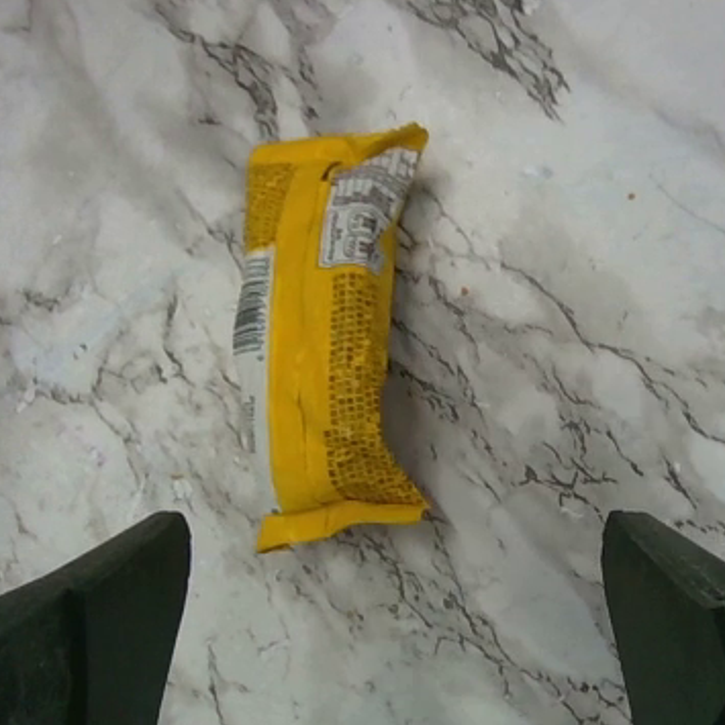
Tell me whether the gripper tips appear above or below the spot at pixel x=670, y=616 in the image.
Above.

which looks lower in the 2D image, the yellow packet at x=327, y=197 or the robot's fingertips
The robot's fingertips.

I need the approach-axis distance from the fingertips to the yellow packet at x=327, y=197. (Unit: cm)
Roughly 11.1 centimetres.

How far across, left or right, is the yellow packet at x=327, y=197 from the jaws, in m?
Left by 0.021 metres.

